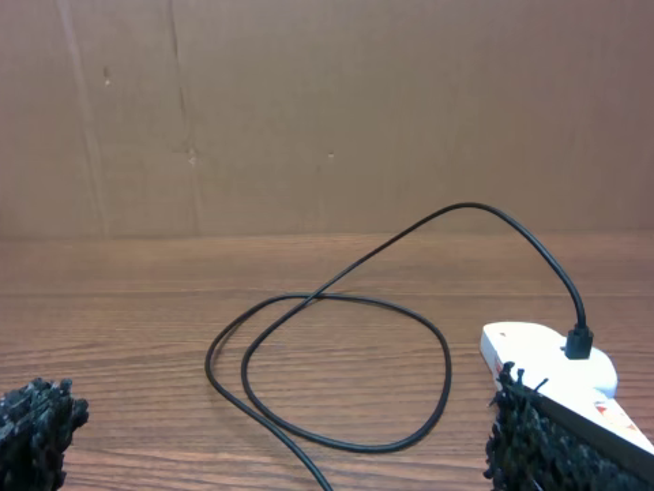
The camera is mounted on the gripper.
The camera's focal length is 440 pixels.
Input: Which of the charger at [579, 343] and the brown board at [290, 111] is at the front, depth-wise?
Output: It's the charger.
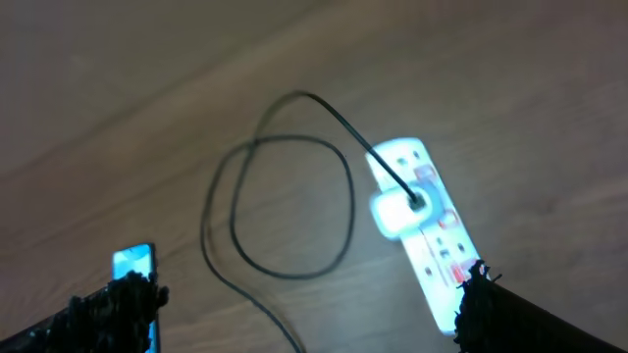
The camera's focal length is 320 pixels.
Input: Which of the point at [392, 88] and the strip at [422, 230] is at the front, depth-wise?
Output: It's the strip at [422, 230].
